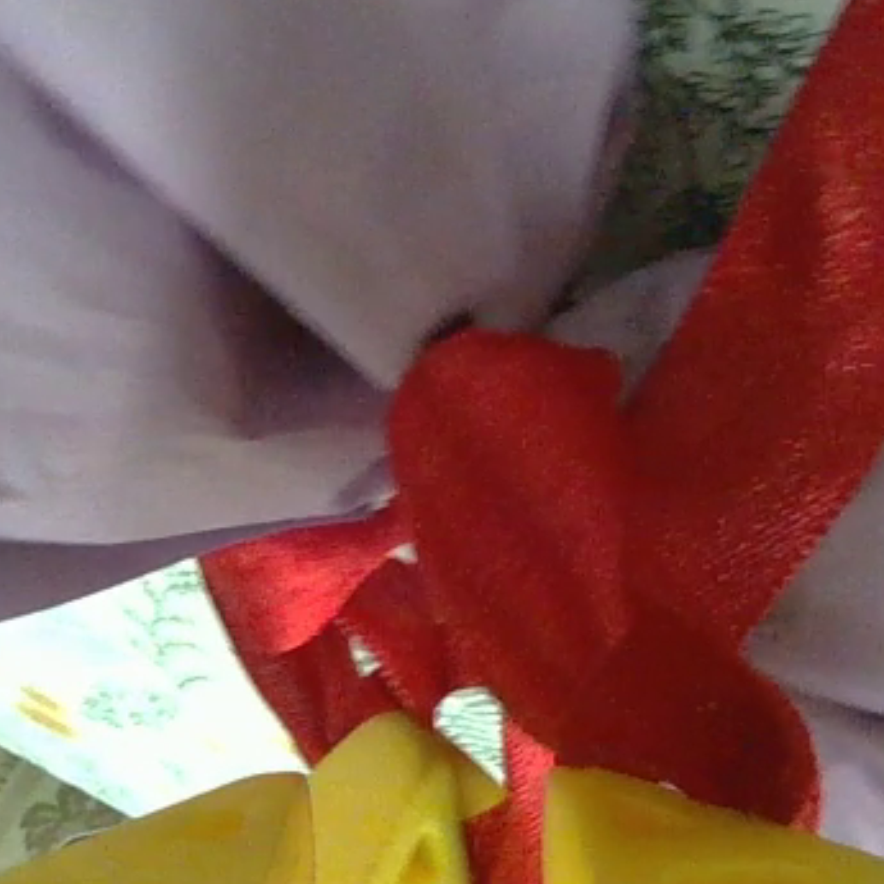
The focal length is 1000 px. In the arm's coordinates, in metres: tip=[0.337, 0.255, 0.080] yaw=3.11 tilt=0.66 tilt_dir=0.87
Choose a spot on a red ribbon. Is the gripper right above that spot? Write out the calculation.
Red ribbon: at (605, 544)
Where the gripper would land: (647, 327)
Gap right in the picture ≈ 0.007 m (as if seen from straight overhead; perspective puts the point's pixel left of the landing spot)
Gap up in the picture ≈ 0.027 m (as if seen from straight overhead; perspective puts the point's pixel below the landing spot)
Picture right, in the arm's axes = (cos(yaw), sin(yaw)) = (cos(3.11), sin(3.11)) = (-1.000, 0.032)
Picture up, in the arm's axes = (-sin(yaw), cos(yaw)) = (-0.032, -1.000)
Move = gap right × picture right + gap up × picture up = 0.007 × (-1.000, 0.032) + 0.027 × (-0.032, -1.000) = (-0.008, -0.027) m
New position = tip + move = (0.337, 0.255) + (-0.008, -0.027) = (0.329, 0.228) m
Distance to move = √((-0.008)² + (-0.027)²) = 0.028 m
Lined up (within 0.02 m)? 0.028 ≥ 0.02, so no
